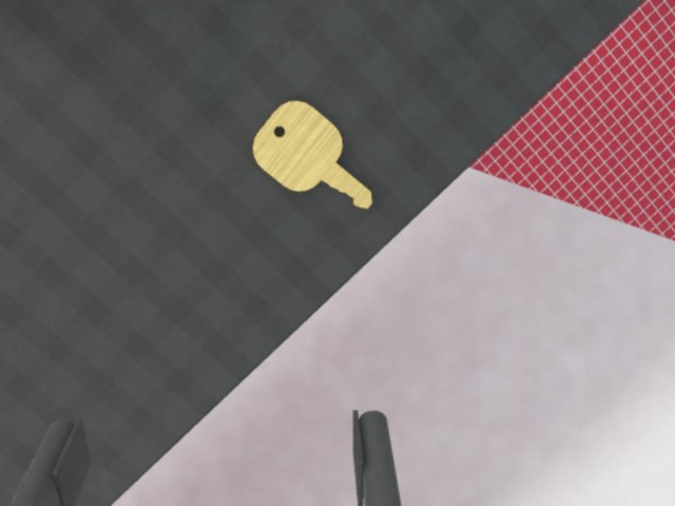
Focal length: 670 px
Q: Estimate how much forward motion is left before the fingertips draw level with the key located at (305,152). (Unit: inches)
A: 3.8 in.
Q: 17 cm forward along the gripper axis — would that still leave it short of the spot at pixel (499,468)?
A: Yes.
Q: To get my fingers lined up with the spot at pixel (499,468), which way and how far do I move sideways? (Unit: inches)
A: 6.2 in right.
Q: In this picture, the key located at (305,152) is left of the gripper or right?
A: Right.
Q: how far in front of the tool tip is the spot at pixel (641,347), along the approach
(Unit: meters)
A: 0.253 m.
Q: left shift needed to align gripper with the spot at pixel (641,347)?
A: No.
